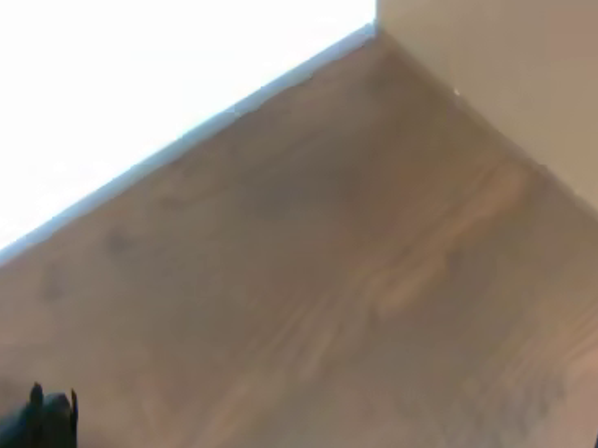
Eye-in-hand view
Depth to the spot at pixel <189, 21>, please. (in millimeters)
603mm.
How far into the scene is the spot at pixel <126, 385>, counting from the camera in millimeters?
564mm.
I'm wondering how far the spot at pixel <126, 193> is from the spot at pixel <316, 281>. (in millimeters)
272mm.
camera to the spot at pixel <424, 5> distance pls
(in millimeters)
652mm.
